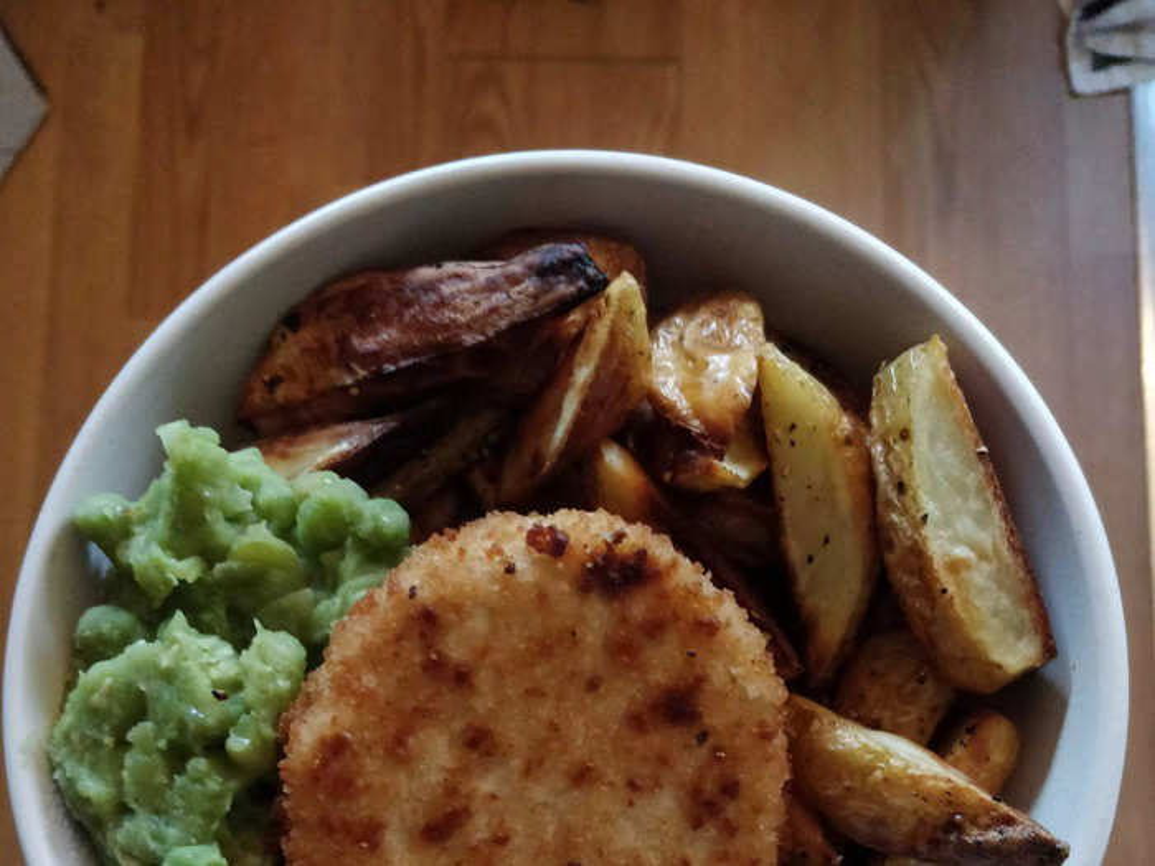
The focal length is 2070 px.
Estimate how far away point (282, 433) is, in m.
0.406
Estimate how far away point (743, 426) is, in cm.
39.7
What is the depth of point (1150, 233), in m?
0.470
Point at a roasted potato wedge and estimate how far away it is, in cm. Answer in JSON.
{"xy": [410, 334], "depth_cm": 39.5}
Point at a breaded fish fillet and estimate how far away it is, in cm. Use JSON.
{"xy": [538, 708], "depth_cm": 37.0}
